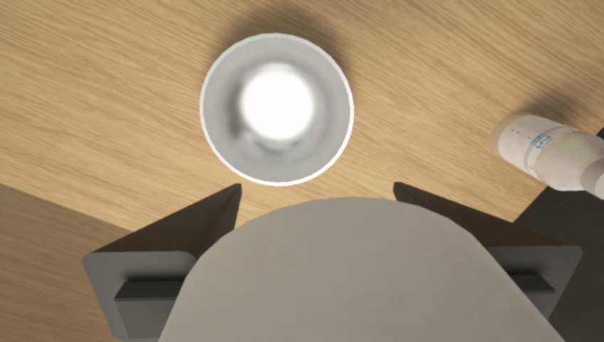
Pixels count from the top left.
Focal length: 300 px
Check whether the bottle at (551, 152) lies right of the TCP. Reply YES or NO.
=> YES.
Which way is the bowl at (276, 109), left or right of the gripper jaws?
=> Left.
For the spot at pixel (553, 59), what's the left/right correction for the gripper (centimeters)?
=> Right: 25cm.
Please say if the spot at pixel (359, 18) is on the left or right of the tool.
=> Right.
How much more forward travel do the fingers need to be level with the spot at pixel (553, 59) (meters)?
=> Approx. 0.19m.
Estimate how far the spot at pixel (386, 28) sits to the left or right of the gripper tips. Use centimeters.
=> Right: 8cm.
